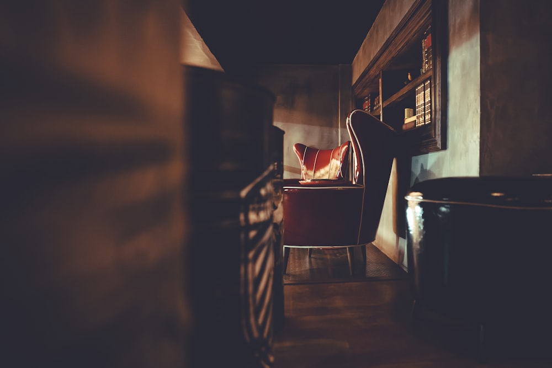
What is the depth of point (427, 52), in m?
1.850
